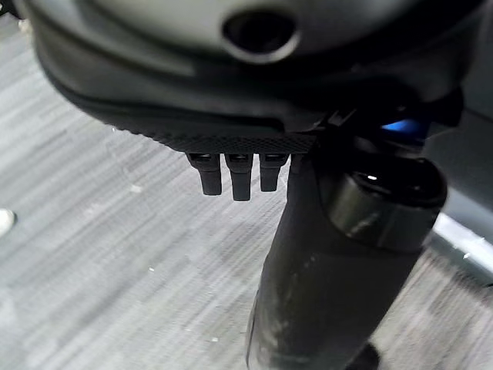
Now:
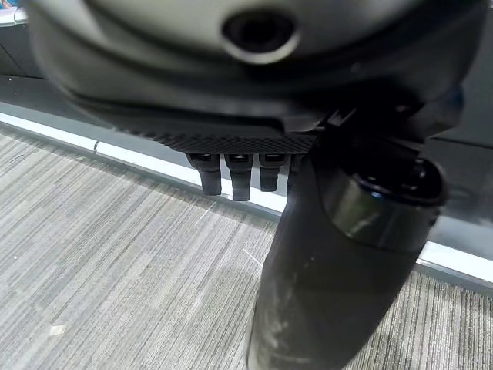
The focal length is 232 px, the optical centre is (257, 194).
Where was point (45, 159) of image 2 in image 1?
hidden
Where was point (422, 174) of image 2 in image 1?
on the gripper
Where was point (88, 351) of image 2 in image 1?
[154, 209]
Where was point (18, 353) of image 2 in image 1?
[107, 196]
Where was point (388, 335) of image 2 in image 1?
hidden
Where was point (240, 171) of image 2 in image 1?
on the gripper
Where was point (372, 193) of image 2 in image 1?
on the gripper
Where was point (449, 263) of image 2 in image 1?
[446, 235]
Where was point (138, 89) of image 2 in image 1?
on the gripper
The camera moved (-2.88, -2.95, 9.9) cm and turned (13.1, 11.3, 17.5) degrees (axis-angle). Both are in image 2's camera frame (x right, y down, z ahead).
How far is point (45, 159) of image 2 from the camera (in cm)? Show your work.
In image 1: hidden, so can't triangulate
Depth ~ 94.8 cm
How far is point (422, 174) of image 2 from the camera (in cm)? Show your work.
In image 1: it moves with the camera, so can't triangulate
Depth ~ 5.8 cm
